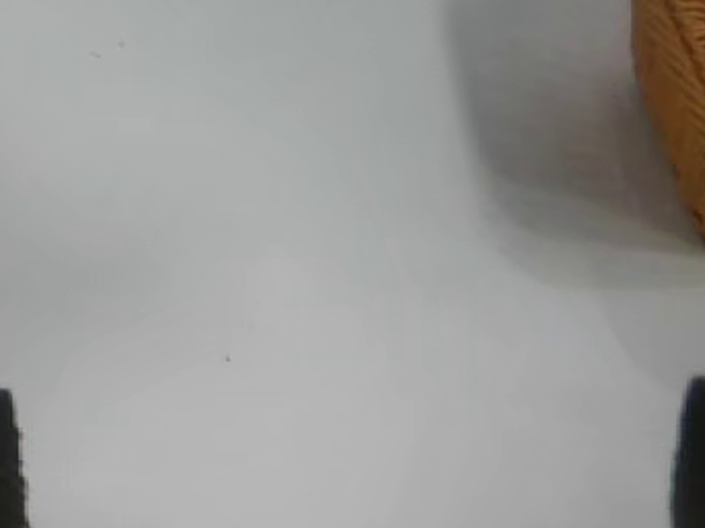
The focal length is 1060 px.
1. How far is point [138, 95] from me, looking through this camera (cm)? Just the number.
50.1
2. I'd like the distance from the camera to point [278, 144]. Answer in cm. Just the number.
48.5
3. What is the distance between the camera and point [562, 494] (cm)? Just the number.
37.7
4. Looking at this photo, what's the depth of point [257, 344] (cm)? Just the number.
41.2
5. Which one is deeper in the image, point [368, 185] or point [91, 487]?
point [368, 185]
